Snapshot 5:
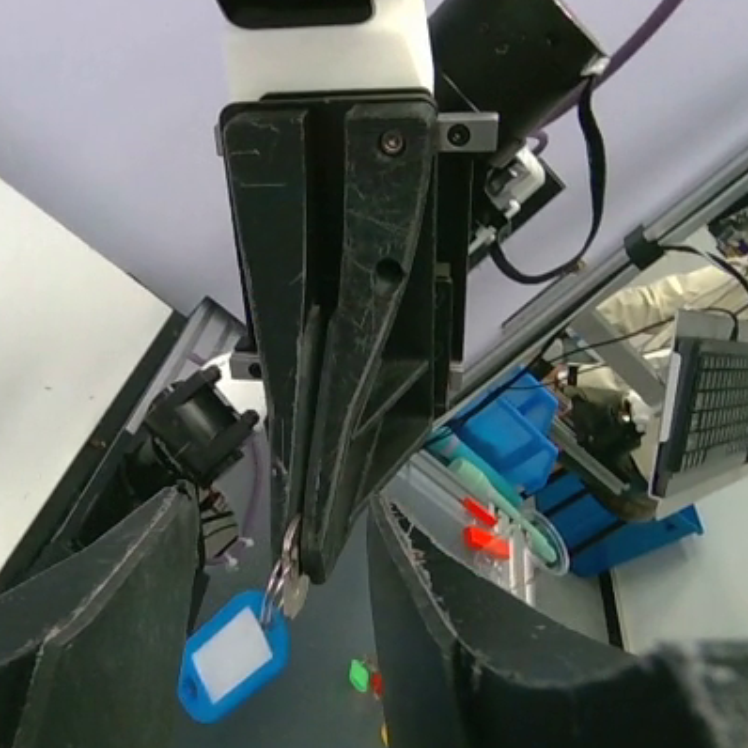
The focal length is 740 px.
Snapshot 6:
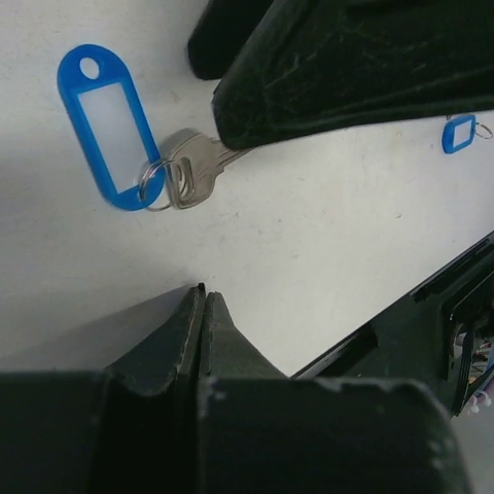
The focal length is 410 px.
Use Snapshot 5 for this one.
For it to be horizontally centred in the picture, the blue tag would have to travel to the right.
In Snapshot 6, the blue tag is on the left.
